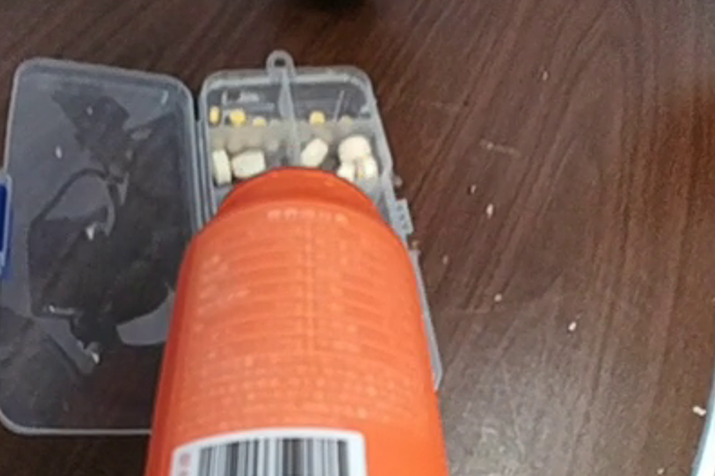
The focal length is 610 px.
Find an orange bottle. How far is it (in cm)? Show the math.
Position in the image: (299, 344)
Endpoints: (154, 418), (440, 418)
Size in pixels = 440 - 154 = 286 px
Actual size ≈ 4.4 cm
Distance from the camera = focal length × actual size / size in pixels = 610 × 4.4 / 286 = 9.4 cm
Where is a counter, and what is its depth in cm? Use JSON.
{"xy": [562, 163], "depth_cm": 24.2}
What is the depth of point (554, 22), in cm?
28.3
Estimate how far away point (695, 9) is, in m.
0.31
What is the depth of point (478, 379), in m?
0.20
